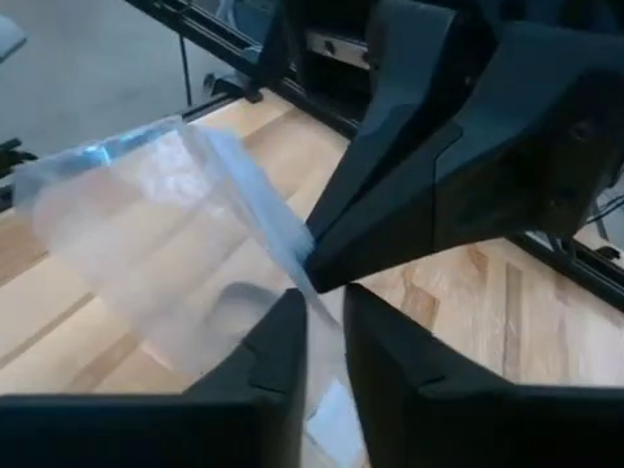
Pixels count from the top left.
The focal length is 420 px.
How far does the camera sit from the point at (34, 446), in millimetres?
34 millimetres
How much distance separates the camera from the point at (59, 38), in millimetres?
1802 millimetres
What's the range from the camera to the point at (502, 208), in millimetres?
123 millimetres
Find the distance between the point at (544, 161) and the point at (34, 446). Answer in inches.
4.8 inches
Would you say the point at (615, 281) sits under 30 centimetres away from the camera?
no
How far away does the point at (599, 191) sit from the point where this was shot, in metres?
0.116 metres
